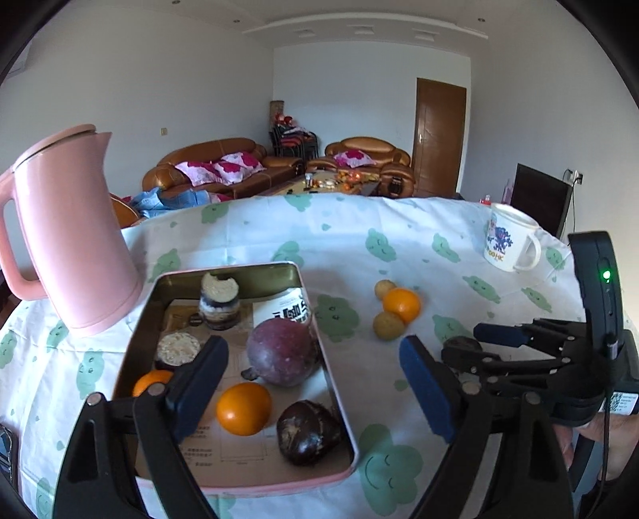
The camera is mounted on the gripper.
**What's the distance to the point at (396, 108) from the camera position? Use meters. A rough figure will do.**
roughly 3.2 metres

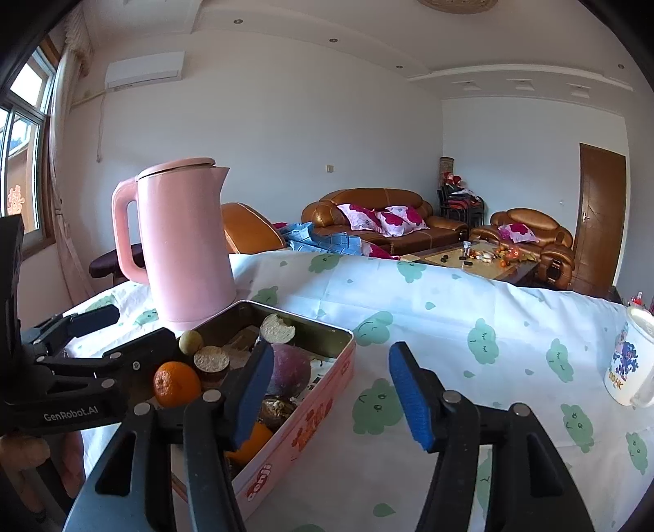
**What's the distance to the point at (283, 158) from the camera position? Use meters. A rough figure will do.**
roughly 2.4 metres

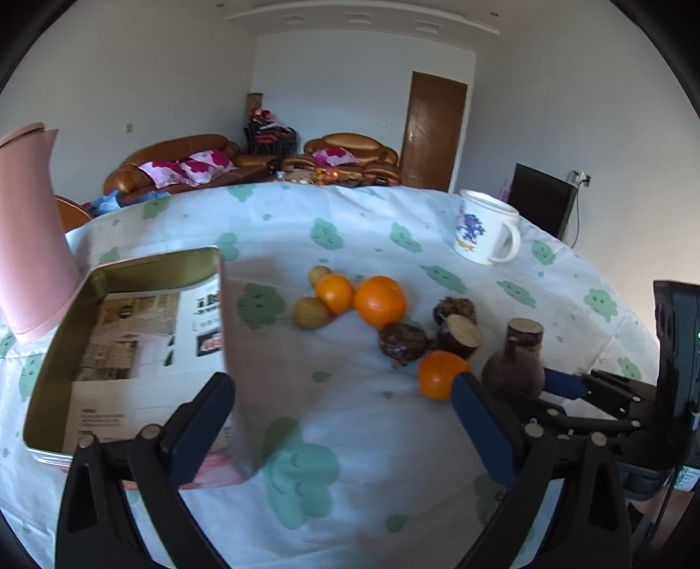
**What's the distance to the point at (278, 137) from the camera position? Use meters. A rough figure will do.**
roughly 3.3 metres

